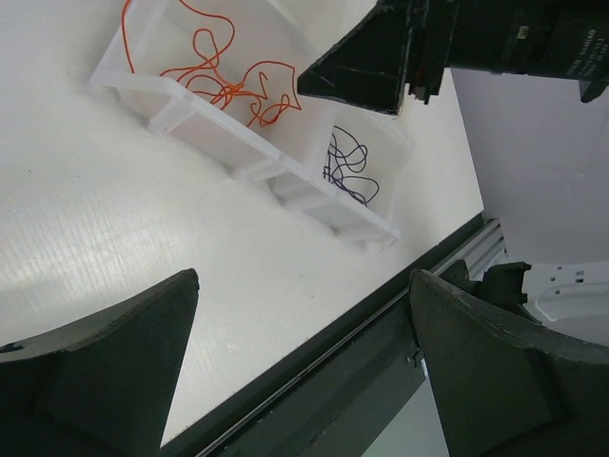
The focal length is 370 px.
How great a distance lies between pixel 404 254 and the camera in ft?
1.853

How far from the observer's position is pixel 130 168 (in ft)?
1.010

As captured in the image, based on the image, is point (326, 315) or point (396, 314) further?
point (396, 314)

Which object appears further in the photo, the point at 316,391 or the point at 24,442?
the point at 316,391

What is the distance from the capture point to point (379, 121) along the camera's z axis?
0.415 metres

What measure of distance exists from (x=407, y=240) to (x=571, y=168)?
1.260 ft

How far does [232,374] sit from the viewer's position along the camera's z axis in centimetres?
35.4

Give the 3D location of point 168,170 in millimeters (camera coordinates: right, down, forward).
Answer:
(-122, -56, 330)

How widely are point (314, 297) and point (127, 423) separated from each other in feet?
1.142

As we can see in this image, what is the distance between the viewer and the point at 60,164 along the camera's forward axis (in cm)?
27.4

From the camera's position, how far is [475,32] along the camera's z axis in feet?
0.743

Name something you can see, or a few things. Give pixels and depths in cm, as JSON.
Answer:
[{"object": "tray", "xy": [189, 109], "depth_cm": 27.1}]

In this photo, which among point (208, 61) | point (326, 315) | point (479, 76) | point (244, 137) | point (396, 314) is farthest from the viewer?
point (479, 76)

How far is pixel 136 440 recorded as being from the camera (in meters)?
0.096

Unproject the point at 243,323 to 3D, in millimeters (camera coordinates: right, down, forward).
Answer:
(-62, 87, 367)

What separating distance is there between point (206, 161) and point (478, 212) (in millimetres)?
598

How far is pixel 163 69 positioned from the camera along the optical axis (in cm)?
33.4

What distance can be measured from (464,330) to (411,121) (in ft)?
1.867
